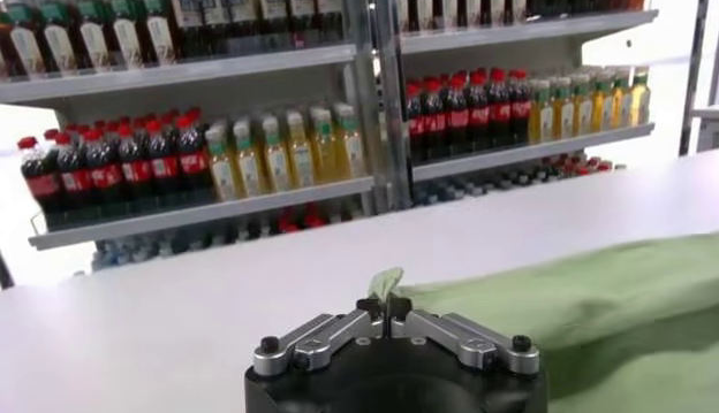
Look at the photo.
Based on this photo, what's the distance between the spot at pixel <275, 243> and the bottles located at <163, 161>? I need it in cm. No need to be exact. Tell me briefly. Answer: The distance from the spot at pixel <275, 243> to the bottles located at <163, 161> is 63 cm.
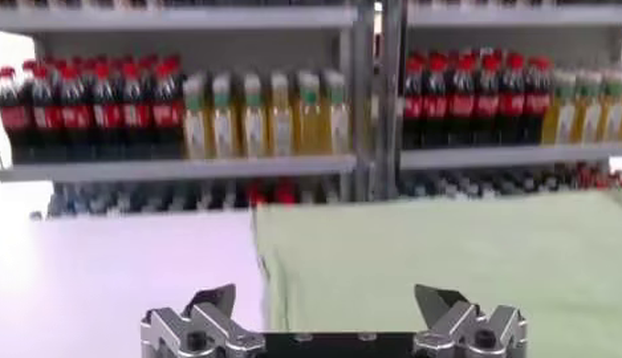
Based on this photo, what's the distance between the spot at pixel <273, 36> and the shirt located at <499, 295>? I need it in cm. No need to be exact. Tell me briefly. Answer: The distance from the spot at pixel <273, 36> to the shirt located at <499, 295> is 115 cm.
